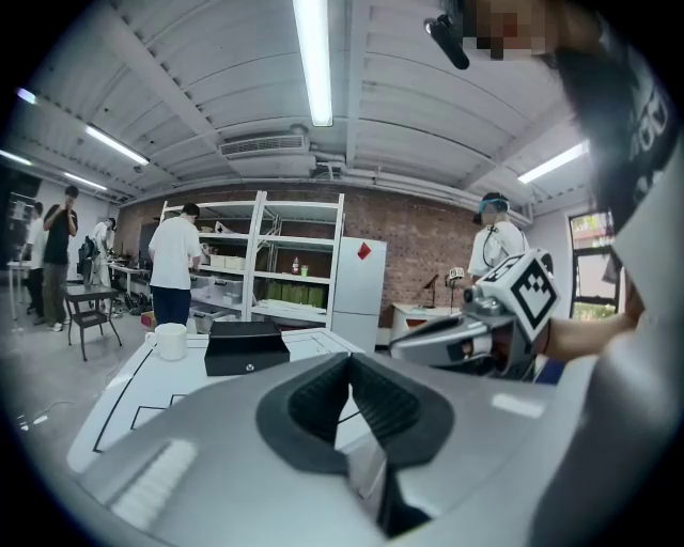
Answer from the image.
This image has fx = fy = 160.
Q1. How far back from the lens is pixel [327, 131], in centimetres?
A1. 174.1 cm

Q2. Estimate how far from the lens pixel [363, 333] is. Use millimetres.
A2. 1803 mm

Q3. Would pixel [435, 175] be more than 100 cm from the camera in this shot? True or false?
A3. True

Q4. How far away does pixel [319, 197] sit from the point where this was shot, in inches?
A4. 96.8 in

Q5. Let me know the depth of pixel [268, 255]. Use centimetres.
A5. 233.9 cm

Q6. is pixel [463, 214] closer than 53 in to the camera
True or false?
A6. False

